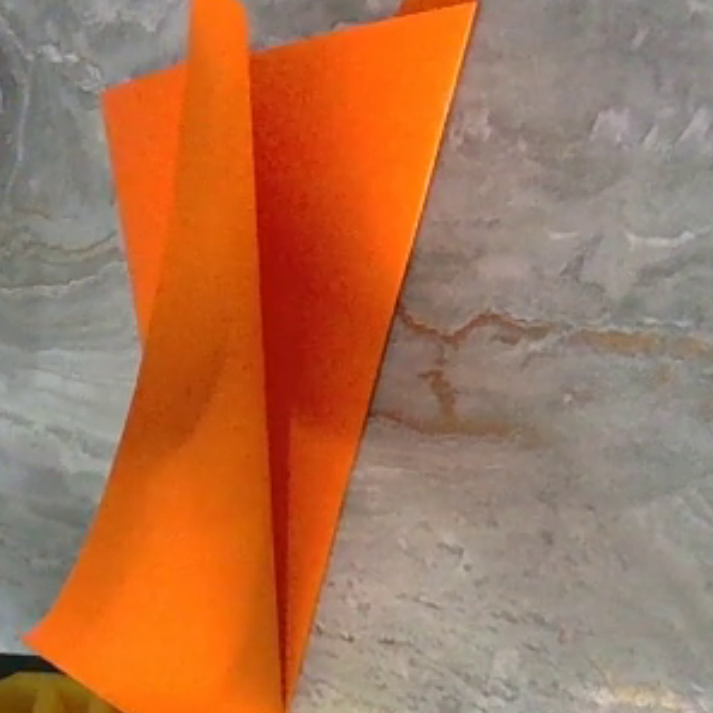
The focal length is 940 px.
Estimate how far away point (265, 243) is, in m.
0.163
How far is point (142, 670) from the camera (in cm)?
17.8
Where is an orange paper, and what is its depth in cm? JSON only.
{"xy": [272, 166], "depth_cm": 15.9}
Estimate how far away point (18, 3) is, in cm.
21.6
